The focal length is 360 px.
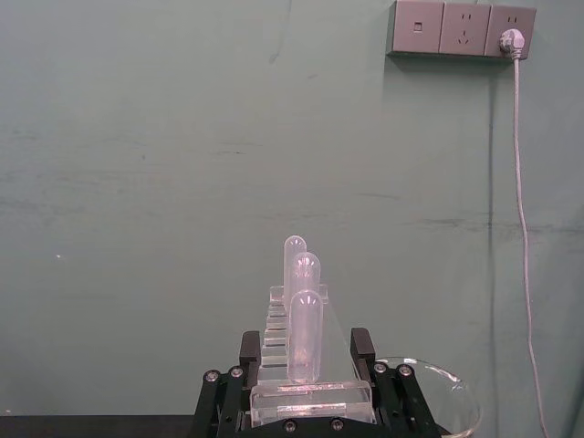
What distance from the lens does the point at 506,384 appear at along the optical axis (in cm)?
85.1

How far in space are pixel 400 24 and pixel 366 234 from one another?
0.392 meters

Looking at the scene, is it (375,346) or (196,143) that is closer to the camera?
(196,143)

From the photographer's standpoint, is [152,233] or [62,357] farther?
[62,357]

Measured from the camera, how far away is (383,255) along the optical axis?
748 mm

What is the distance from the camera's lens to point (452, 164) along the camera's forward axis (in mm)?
718

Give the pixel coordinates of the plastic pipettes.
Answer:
(306, 338)

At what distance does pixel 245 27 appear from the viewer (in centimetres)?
64.3

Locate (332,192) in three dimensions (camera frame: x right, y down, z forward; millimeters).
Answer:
(83, -55, 713)

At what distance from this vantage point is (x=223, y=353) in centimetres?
78.7

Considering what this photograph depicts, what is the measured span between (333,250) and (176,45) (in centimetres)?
48.8

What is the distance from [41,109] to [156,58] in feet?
0.762

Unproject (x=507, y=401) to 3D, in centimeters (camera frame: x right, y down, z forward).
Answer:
(52.7, 43.9, 86.2)

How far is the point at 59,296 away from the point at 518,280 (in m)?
0.974

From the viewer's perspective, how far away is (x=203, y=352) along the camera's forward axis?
2.569 feet

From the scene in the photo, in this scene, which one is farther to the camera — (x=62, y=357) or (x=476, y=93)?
(x=62, y=357)

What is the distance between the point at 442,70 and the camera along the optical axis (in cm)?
68.1

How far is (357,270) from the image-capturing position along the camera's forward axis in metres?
0.754
